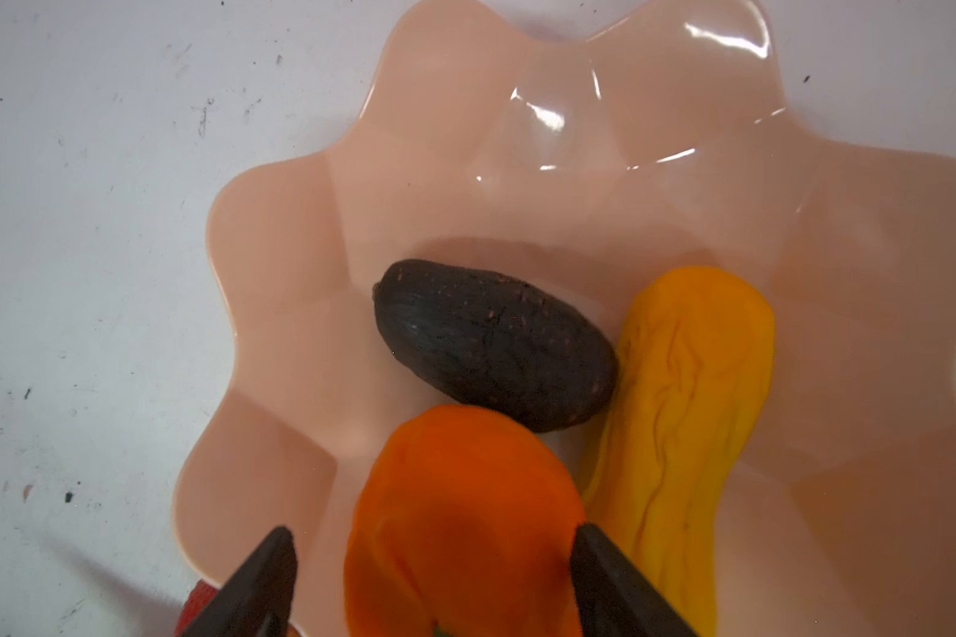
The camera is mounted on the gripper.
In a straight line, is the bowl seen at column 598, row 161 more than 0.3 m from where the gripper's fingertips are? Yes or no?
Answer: No.
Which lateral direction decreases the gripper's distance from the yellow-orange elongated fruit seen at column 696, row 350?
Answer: Right.
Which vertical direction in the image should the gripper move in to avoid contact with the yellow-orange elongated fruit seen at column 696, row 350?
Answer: Down.
